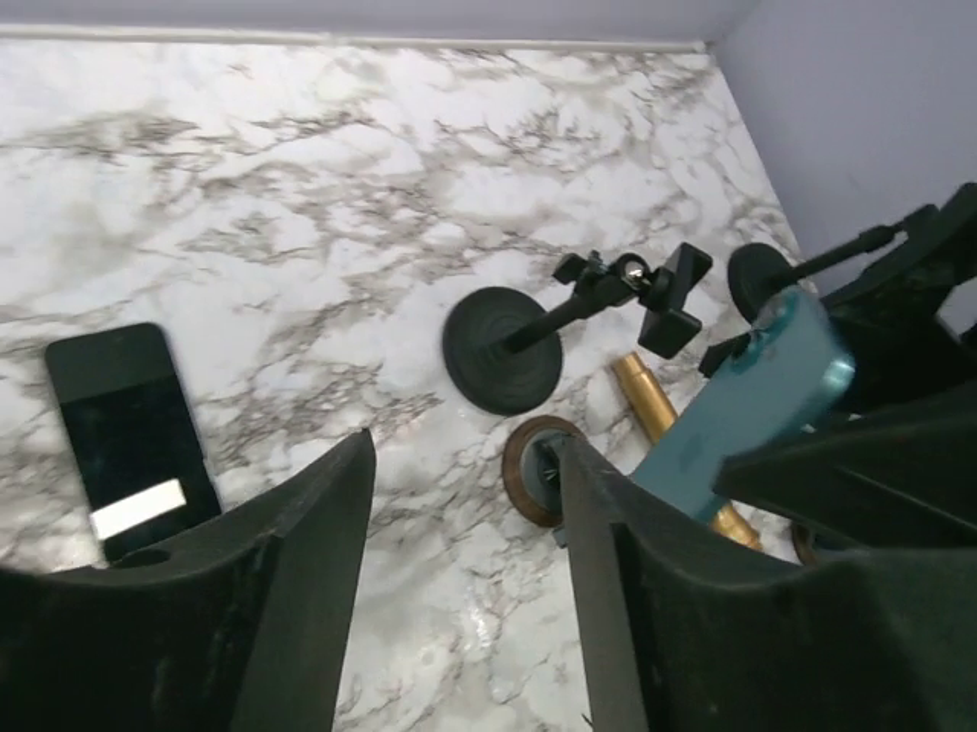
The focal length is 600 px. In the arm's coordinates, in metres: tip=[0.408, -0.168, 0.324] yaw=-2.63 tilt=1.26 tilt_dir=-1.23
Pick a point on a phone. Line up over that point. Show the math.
Phone: pixel (127, 420)
Going straight down, the gripper lands at: (284, 535)
Gap right in the image ≈ -0.103 m
Gap up in the image ≈ 0.065 m
Image right, in the arm's axes = (cos(yaw), sin(yaw)) = (cos(-2.63), sin(-2.63)) = (-0.872, -0.490)
Image up, in the arm's axes = (-sin(yaw), cos(yaw)) = (0.490, -0.872)
Move = gap right × image right + gap up × image up = -0.103 × (-0.872, -0.490) + 0.065 × (0.490, -0.872) = (0.122, -0.006) m
New position = tip + move = (0.408, -0.168) + (0.122, -0.006) = (0.530, -0.174) m
Distance to move = √(0.122² + (-0.006)²) = 0.122 m
Lined up to begin with (within 0.02 m)? 0.122 ≥ 0.02, so no
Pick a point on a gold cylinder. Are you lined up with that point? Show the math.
Gold cylinder: pixel (643, 389)
Going straight down, the gripper lands at: (284, 535)
Gap right in the image ≈ 0.298 m
Gap up in the image ≈ 0.137 m
Image right, in the arm's axes = (cos(yaw), sin(yaw)) = (cos(-2.63), sin(-2.63)) = (-0.872, -0.490)
Image up, in the arm's axes = (-sin(yaw), cos(yaw)) = (0.490, -0.872)
Move = gap right × image right + gap up × image up = 0.298 × (-0.872, -0.490) + 0.137 × (0.490, -0.872) = (-0.193, -0.265) m
New position = tip + move = (0.408, -0.168) + (-0.193, -0.265) = (0.215, -0.433) m
Distance to move = √((-0.193)² + (-0.265)²) = 0.328 m
Lined up (within 0.02 m)? 0.328 ≥ 0.02, so no
